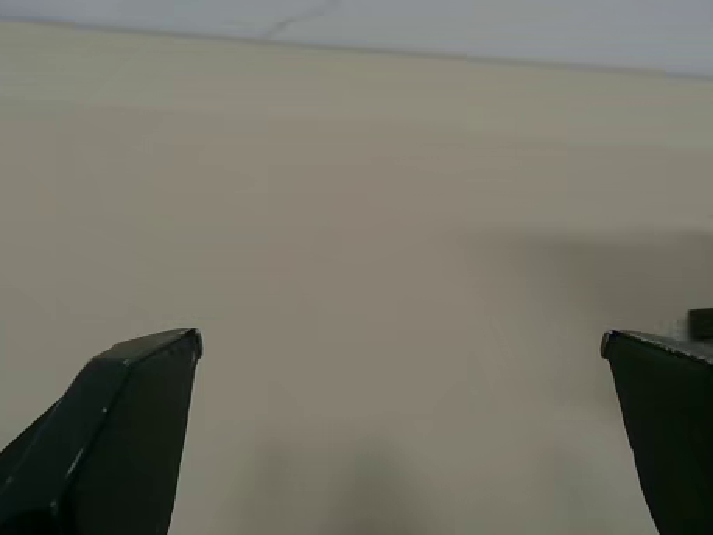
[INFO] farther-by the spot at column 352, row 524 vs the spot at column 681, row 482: 5.5 cm.
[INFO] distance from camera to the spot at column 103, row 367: 7.3 cm.
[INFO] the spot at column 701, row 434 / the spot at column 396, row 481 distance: 8.2 cm.
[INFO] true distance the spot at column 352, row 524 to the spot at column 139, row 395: 7.6 cm.
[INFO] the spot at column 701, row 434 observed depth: 7.5 cm.
